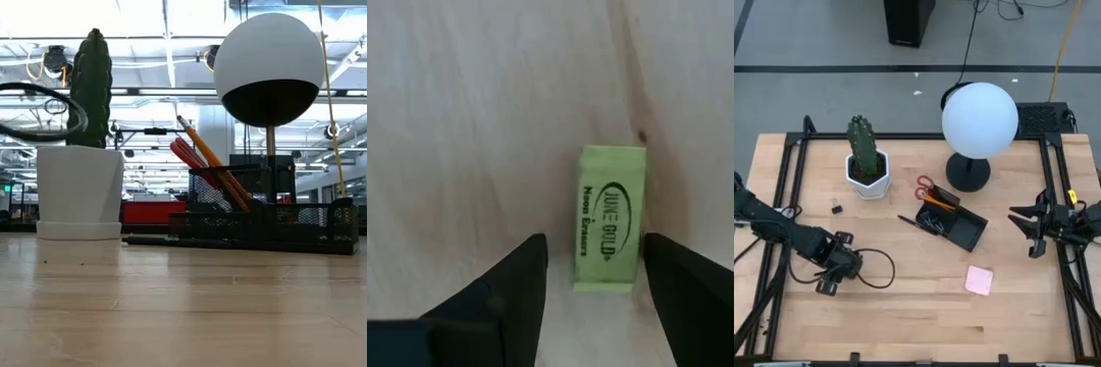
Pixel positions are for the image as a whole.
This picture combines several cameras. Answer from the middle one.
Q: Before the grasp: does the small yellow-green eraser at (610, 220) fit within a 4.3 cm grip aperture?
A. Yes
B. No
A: A.
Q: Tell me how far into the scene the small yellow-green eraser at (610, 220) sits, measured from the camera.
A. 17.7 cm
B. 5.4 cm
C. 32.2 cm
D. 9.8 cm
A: D.
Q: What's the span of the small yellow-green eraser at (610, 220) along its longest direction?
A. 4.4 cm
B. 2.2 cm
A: A.
